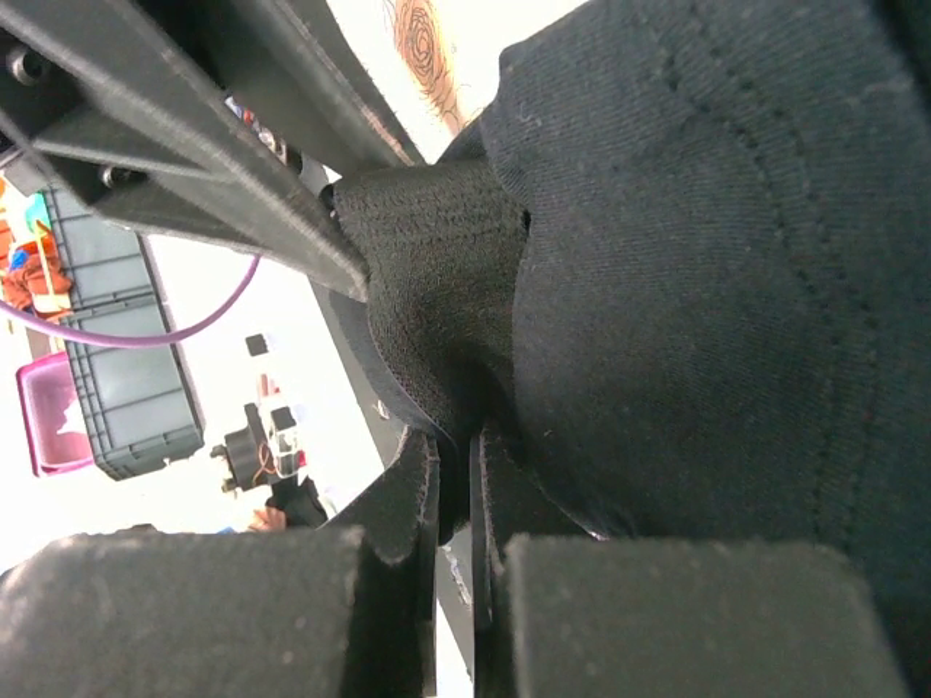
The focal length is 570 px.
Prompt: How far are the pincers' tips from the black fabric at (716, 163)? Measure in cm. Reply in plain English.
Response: Around 9.4 cm, I'd say.

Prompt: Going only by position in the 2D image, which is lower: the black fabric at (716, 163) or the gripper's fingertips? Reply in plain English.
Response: The gripper's fingertips are lower in the 2D image.

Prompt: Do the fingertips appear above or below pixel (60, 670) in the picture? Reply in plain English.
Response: The fingertips appear above pixel (60, 670) in the picture.

